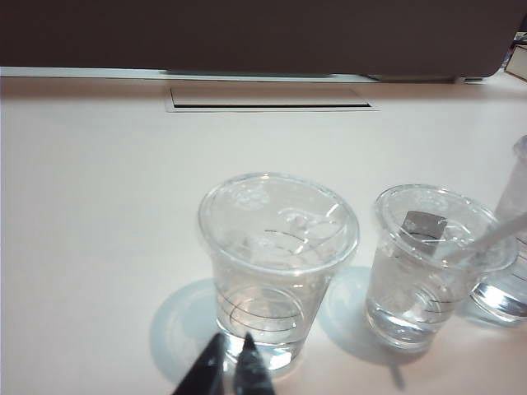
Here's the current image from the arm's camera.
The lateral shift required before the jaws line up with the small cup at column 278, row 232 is 1.3 cm to the right.
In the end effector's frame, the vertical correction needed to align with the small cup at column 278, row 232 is 4.3 cm down.
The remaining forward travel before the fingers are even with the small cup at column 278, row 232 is 11.5 cm.
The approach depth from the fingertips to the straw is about 14.1 cm.
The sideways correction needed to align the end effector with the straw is 14.6 cm to the right.
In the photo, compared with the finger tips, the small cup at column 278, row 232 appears higher.
